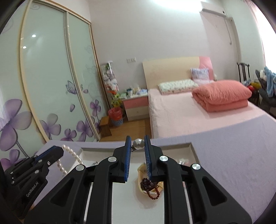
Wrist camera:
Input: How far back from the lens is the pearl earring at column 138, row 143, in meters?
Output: 0.119
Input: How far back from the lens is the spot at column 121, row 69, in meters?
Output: 2.012
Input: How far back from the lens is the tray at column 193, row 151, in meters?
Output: 0.211
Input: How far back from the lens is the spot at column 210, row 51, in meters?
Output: 1.665
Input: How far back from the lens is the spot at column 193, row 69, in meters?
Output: 1.757
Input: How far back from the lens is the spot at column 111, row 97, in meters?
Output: 2.109
